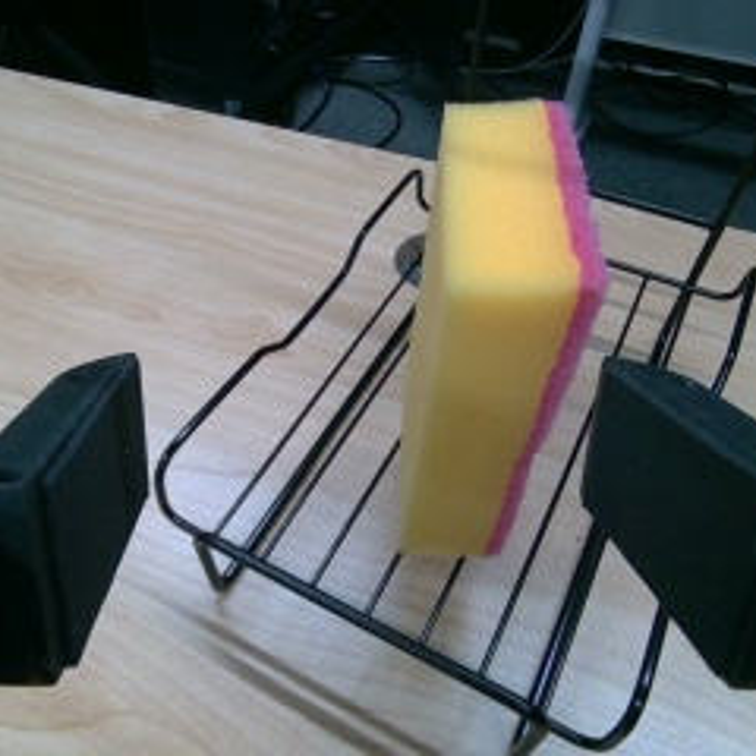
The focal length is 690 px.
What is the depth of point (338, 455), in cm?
27.5
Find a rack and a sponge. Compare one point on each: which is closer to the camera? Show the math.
Rack: at (300, 527), depth ≈ 25.3 cm
Sponge: at (515, 263), depth ≈ 13.0 cm
Comparison: 13.0 < 25.3
Answer: sponge
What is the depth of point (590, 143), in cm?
157.6
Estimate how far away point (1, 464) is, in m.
0.071
